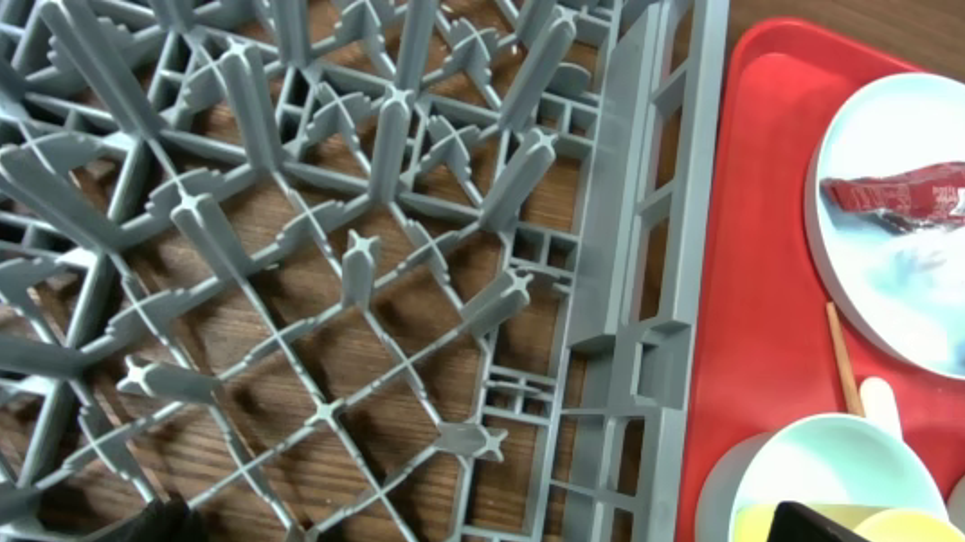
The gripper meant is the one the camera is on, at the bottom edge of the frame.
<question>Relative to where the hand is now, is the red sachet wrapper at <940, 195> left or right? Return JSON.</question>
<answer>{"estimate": "right"}</answer>
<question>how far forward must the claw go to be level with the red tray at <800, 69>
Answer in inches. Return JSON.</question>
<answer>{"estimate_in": 12.4}</answer>
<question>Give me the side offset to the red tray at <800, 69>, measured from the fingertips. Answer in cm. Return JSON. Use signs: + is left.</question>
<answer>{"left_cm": -19.0}</answer>
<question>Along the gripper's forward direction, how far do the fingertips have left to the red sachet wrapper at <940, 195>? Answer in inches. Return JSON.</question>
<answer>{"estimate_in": 10.6}</answer>
